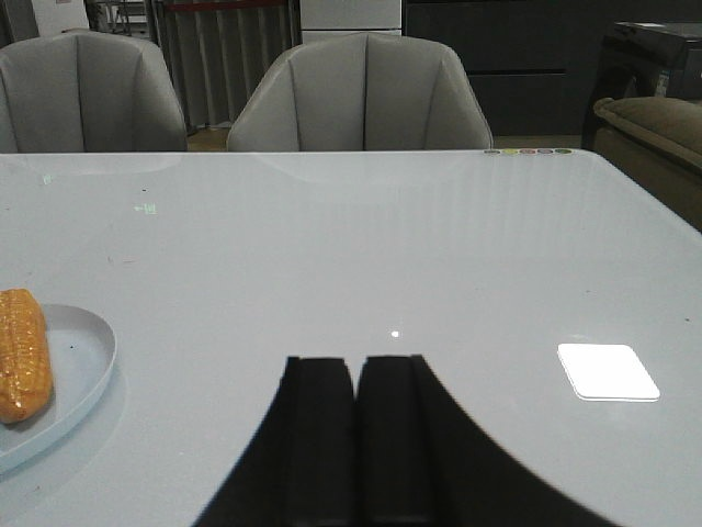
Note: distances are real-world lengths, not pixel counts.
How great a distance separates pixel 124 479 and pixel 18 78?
1.11 meters

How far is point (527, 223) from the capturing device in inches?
24.71

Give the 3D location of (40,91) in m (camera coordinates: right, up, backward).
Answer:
(-0.651, 0.337, -1.154)

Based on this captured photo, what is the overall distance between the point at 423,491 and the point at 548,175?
0.76 m

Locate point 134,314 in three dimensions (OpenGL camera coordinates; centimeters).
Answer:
(-18.5, -5.5, -47.0)

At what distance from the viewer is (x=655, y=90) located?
1.69 metres

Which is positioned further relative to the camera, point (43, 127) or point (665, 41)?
point (665, 41)

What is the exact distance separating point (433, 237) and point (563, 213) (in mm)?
174

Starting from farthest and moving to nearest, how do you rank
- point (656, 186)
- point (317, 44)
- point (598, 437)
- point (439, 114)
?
point (656, 186), point (317, 44), point (439, 114), point (598, 437)

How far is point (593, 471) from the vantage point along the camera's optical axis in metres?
0.31

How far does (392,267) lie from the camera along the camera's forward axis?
53.8cm

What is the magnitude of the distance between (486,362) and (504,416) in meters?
0.06

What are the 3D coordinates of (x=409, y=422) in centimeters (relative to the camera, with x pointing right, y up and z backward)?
(1.1, -3.0, -9.5)

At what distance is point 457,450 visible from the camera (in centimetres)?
8.5

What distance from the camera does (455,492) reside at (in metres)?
0.08

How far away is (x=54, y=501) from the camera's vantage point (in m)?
0.30

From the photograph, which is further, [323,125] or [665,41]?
[665,41]

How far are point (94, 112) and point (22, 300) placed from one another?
0.88 m

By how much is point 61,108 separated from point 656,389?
122.0cm

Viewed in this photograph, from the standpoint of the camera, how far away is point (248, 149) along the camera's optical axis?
99.0 centimetres

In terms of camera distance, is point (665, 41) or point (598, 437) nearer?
point (598, 437)

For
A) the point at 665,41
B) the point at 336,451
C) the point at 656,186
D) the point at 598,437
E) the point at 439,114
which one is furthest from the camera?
the point at 665,41

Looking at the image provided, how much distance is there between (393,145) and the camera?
40.90 inches
